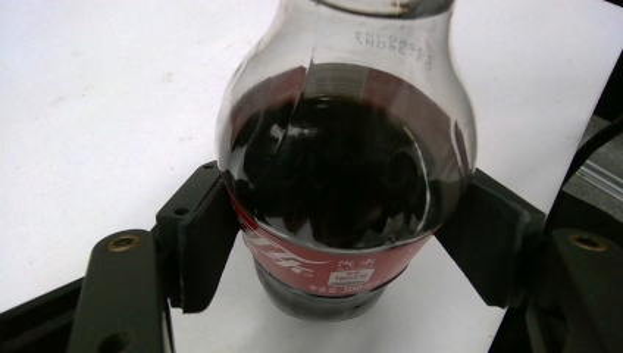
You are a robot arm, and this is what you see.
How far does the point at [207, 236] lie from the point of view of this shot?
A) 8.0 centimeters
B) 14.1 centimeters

A) 8.0 centimeters

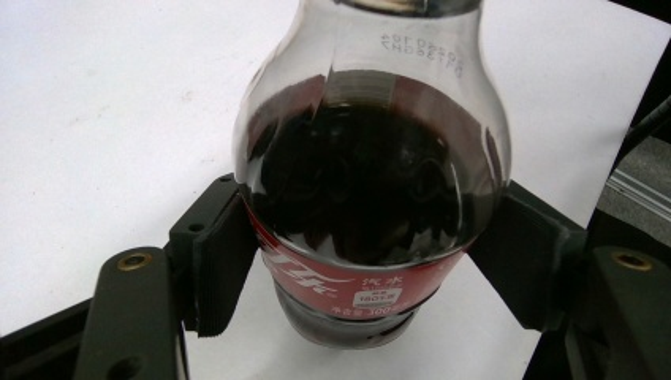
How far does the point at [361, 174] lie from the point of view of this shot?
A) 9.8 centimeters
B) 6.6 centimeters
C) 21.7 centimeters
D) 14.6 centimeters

B) 6.6 centimeters

